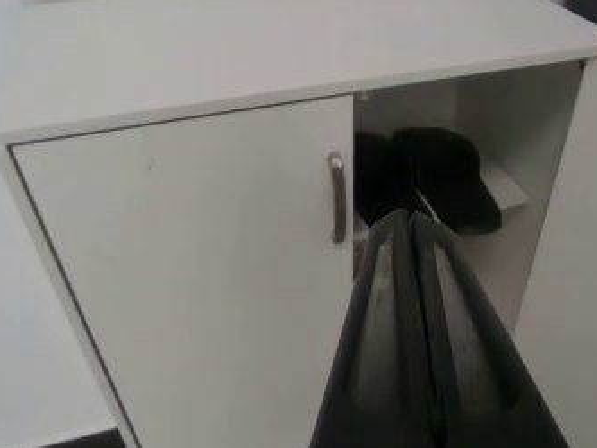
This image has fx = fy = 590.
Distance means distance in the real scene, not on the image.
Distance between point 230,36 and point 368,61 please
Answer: 123 millimeters or so.
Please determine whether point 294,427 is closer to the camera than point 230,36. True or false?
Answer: false
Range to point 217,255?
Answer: Point 217,255 sits about 480 millimeters away.
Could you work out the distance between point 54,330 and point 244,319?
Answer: ~422 millimeters
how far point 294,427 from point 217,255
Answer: Roughly 283 millimeters in a straight line.
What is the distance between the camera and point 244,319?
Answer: 533 millimeters or so.
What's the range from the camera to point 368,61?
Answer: 447 millimeters.
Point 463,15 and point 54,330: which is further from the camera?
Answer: It would be point 54,330.
